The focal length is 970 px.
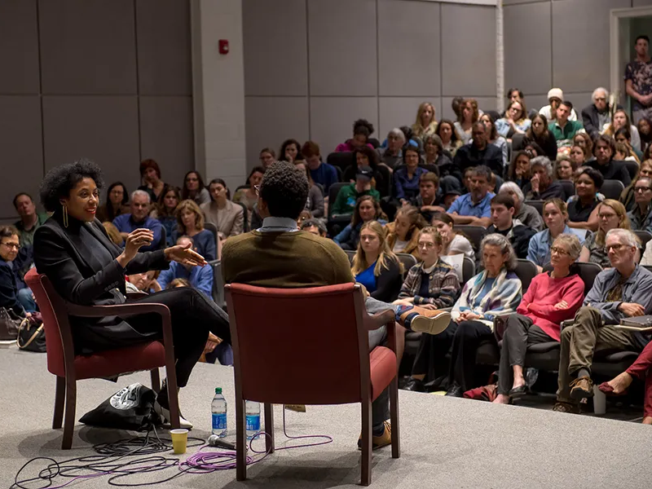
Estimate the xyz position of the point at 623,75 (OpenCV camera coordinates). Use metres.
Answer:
(4.01, -2.28, 13.16)

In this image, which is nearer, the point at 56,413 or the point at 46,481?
the point at 46,481

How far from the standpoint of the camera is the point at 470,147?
9823mm

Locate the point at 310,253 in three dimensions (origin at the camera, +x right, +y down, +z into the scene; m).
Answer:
(-0.05, 0.03, 3.50)

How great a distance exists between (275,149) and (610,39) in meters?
4.93

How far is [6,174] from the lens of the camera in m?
9.86

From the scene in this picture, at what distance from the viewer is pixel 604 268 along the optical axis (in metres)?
5.89

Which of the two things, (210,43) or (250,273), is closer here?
(250,273)

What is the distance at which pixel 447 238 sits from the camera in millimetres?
6760

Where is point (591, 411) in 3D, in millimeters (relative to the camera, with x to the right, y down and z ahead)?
(1466, 921, 5385)

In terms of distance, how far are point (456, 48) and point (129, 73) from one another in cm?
513

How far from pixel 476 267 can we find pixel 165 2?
5768mm

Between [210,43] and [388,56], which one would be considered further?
[388,56]

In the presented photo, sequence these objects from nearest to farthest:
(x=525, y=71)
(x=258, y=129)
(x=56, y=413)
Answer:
(x=56, y=413) < (x=258, y=129) < (x=525, y=71)

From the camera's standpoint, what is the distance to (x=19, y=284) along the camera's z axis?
26.0 feet

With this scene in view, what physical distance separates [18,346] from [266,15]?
6.18 metres

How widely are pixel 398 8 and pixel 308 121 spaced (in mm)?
2145

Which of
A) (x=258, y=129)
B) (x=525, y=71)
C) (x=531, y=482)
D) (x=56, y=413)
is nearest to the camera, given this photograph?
(x=531, y=482)

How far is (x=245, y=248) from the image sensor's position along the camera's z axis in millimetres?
3576

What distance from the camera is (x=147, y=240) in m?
3.92

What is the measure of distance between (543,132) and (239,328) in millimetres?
7456

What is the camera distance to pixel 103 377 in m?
4.17

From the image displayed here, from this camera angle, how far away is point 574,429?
4.27m
